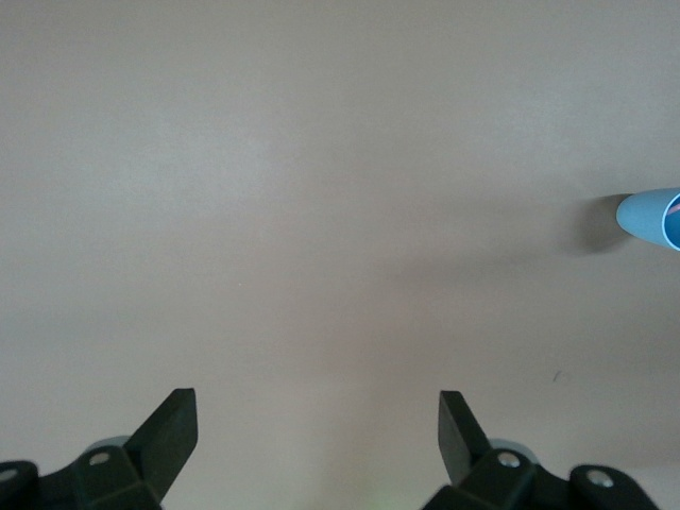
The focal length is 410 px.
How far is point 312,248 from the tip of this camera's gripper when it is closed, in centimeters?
43.4

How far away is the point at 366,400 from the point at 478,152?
0.400 metres

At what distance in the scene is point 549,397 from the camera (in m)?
0.631

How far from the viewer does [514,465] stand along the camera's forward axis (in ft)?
0.337

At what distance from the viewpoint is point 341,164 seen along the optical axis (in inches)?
22.31

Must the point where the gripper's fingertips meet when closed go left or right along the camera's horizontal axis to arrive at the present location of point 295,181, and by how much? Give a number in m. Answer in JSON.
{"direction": "left", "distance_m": 0.055}

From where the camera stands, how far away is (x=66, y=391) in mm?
635

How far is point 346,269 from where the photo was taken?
595 millimetres

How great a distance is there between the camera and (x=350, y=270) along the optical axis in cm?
59.5

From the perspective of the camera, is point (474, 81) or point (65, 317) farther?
point (65, 317)

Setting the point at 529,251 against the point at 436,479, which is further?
the point at 436,479

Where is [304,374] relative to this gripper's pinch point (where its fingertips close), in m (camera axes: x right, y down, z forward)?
(-0.049, 0.113, 0.462)

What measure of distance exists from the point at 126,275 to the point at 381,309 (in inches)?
14.83

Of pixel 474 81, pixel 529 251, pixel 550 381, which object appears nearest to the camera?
pixel 474 81

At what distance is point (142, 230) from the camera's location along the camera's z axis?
0.586 m

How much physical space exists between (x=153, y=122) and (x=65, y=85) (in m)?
0.125

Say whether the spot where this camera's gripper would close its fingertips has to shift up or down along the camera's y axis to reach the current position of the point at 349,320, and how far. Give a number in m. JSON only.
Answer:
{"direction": "down", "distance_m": 0.028}

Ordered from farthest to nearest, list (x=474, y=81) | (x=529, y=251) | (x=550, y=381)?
1. (x=550, y=381)
2. (x=529, y=251)
3. (x=474, y=81)

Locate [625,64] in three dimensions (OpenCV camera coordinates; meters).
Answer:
(0.372, -0.258, 0.539)

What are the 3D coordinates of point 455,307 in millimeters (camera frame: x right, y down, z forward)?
(164, 71, 605)

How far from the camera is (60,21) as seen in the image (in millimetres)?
535

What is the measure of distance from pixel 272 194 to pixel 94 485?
50.1cm

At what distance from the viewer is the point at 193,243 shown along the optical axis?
589 millimetres

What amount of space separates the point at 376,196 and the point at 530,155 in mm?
218

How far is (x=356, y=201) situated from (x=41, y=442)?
62.8cm

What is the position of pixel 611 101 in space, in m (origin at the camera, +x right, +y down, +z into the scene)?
(0.360, -0.213, 0.548)
